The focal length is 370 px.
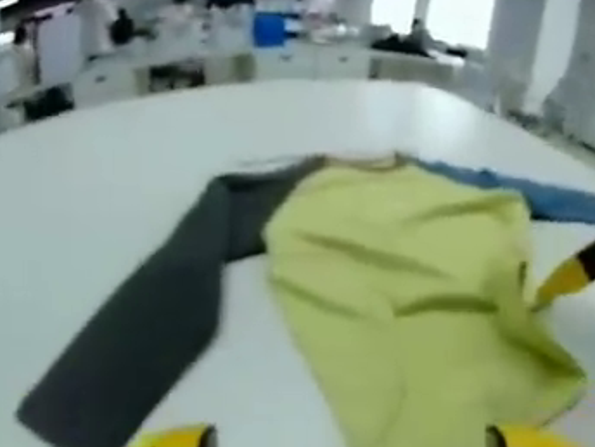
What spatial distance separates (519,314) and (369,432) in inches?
5.71

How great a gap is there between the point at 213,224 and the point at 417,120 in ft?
1.81

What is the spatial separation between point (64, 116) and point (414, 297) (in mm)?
995

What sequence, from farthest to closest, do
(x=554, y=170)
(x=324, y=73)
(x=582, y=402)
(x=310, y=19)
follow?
(x=310, y=19) → (x=324, y=73) → (x=554, y=170) → (x=582, y=402)

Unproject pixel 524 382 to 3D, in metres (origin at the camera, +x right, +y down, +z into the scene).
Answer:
(0.148, 0.101, 0.190)

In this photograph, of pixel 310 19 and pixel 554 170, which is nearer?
pixel 554 170

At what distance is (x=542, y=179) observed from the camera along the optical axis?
1.660 ft

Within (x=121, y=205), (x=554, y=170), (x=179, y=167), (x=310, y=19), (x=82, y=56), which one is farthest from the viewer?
(x=310, y=19)

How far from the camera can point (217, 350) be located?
22.6cm

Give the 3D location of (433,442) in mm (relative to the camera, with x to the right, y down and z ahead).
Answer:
(71, 117, 162)

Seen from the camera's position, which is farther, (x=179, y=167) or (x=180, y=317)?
(x=179, y=167)

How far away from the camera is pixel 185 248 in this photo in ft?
1.00

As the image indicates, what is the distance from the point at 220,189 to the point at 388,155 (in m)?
0.26

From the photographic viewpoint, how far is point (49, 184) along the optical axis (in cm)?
46.0

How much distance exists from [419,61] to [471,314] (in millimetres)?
2820

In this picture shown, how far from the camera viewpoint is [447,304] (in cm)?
25.5

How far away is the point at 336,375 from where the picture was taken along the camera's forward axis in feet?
0.68

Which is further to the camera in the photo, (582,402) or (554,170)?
(554,170)

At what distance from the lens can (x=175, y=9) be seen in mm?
5077

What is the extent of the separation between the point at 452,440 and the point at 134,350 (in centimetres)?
20.5

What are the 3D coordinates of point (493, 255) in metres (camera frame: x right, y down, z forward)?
(0.183, 0.026, 0.309)

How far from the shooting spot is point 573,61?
3366 millimetres

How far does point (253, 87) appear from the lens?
951 millimetres
